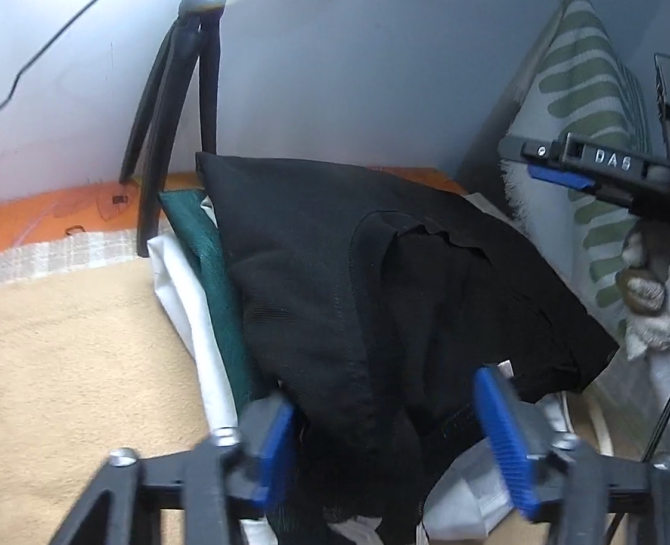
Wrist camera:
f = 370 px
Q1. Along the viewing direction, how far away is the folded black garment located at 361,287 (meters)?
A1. 0.14m

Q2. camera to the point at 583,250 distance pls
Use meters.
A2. 0.44m

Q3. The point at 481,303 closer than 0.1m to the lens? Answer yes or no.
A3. no

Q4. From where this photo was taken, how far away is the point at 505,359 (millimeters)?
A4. 175mm

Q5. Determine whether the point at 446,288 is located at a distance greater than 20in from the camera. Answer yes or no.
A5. no

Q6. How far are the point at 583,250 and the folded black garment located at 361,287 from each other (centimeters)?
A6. 45cm

